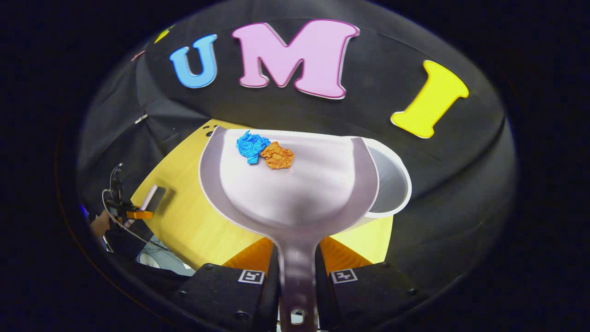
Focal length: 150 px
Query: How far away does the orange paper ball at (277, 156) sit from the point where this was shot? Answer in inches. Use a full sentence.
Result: The orange paper ball at (277, 156) is at a depth of 7.5 inches.
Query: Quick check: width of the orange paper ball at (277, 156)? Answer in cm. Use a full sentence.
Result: The real width of the orange paper ball at (277, 156) is roughly 4.3 centimeters.
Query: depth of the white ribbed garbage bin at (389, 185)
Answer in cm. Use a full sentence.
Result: Relative to the camera, the white ribbed garbage bin at (389, 185) sits at a depth of 31.9 centimeters.
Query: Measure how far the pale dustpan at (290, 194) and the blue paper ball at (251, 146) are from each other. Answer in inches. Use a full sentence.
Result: A straight line from the pale dustpan at (290, 194) to the blue paper ball at (251, 146) would be 3.5 inches long.
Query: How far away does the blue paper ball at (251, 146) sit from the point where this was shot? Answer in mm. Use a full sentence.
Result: Relative to the camera, the blue paper ball at (251, 146) sits at a depth of 189 millimeters.
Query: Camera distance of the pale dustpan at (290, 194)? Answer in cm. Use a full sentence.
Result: Relative to the camera, the pale dustpan at (290, 194) sits at a depth of 17.6 centimeters.
